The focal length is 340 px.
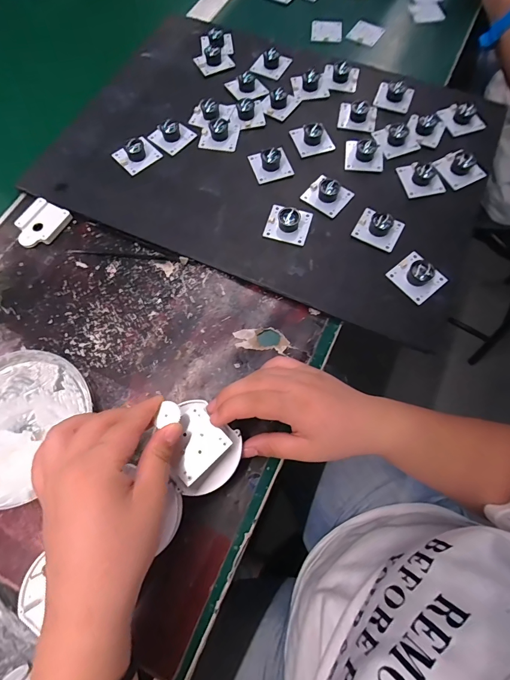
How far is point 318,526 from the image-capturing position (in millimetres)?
466

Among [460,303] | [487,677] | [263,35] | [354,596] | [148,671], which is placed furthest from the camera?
[460,303]

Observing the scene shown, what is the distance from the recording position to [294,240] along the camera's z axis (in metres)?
0.35

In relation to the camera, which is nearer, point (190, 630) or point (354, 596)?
point (190, 630)

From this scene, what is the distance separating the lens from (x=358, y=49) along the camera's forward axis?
475mm

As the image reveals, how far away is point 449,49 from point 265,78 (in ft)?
0.94

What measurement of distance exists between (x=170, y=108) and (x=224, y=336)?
0.32 meters

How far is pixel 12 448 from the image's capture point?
0.888 feet

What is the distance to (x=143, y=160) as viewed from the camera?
38.9cm

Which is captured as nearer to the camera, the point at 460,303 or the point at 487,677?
the point at 487,677

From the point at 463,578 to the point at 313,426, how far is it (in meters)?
0.13

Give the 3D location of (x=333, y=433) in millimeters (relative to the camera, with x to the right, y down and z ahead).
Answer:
(58, 69, 247)

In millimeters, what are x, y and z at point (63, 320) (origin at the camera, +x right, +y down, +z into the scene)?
(-190, -19, 332)

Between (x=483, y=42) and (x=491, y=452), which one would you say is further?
(x=483, y=42)

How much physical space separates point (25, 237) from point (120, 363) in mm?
183

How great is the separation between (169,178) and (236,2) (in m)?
0.35

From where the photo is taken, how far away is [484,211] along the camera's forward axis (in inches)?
27.28

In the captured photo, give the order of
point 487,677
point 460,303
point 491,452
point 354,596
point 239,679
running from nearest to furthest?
1. point 487,677
2. point 491,452
3. point 354,596
4. point 239,679
5. point 460,303

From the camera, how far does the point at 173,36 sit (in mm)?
472

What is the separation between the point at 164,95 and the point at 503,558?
584 millimetres

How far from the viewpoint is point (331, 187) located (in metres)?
0.36

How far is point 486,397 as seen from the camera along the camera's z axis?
3.668ft

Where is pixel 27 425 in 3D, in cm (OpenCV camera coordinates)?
(-20.3, 7.6, 30.0)
